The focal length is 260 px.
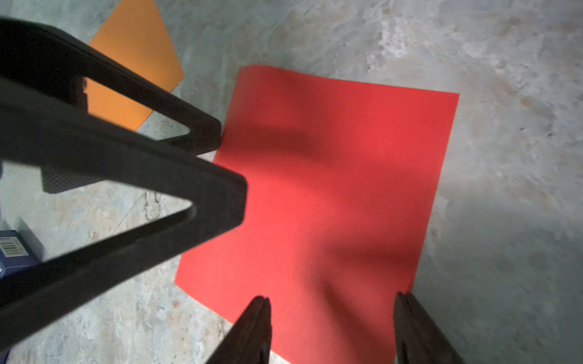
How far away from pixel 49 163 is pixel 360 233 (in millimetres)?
90

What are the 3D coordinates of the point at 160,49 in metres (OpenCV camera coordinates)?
(-0.089, -0.086, 0.191)

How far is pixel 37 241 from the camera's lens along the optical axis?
247 mm

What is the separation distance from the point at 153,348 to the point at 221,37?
16.8cm

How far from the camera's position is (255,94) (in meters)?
0.14

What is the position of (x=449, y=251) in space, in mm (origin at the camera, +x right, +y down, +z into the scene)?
(57, 23, 89)

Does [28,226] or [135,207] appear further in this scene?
[28,226]

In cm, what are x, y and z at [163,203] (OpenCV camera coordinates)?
(-7.5, 1.1, 17.1)

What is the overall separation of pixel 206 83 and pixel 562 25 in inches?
6.58

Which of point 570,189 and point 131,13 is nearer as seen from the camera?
point 570,189

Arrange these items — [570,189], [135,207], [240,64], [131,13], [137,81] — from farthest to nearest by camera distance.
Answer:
[131,13], [135,207], [240,64], [137,81], [570,189]

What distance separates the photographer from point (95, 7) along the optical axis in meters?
0.24

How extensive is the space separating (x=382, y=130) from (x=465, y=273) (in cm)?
5.7

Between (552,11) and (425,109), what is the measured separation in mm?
52

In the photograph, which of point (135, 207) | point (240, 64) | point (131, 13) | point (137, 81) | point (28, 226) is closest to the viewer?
point (137, 81)

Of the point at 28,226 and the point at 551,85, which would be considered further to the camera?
the point at 28,226

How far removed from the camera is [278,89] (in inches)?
5.21

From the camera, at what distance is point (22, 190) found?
0.894 feet

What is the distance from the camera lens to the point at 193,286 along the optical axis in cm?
14.8

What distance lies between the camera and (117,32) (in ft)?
0.73

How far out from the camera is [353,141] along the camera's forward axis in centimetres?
10.9

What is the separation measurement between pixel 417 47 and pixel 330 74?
39 millimetres

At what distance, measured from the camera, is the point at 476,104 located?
88 mm
